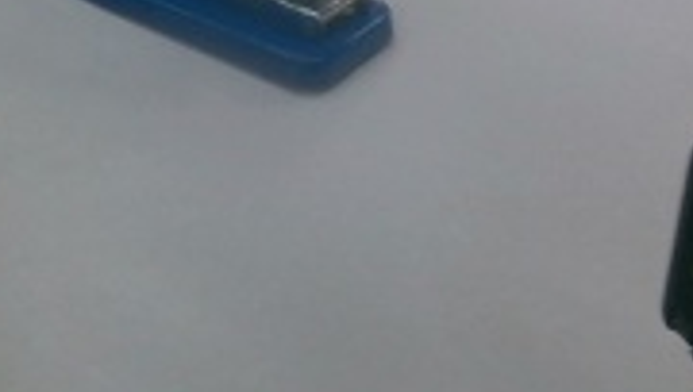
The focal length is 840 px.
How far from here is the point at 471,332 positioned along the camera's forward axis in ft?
0.620

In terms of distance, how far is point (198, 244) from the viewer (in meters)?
0.196

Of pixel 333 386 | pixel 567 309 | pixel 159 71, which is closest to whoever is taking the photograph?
pixel 333 386

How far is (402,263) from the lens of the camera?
0.659ft

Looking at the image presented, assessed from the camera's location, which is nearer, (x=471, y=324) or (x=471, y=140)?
(x=471, y=324)

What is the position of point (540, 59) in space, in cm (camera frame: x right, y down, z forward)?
(5.9, -4.3, 27.1)

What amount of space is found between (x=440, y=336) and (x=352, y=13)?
11.2 centimetres

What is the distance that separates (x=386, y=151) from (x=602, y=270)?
6.0 centimetres

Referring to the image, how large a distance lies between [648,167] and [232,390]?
13.1 centimetres

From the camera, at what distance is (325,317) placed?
0.186 meters

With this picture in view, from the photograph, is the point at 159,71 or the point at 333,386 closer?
the point at 333,386

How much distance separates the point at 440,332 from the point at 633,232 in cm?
6.1

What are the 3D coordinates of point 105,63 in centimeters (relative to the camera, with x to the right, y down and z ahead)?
(-7.3, -4.0, 24.5)

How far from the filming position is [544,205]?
8.71 inches

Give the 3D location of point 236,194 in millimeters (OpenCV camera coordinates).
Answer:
(-28, -1, 211)

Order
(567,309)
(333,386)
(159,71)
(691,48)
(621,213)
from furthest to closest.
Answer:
1. (691,48)
2. (159,71)
3. (621,213)
4. (567,309)
5. (333,386)

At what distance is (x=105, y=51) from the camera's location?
24.9 centimetres

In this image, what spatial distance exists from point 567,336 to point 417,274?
0.034 meters

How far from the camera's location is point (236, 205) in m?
0.208

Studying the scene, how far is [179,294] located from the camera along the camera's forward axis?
0.607ft

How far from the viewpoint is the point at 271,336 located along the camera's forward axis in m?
0.181

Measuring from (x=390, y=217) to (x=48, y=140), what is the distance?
0.093 m

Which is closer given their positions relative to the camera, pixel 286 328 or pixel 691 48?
pixel 286 328
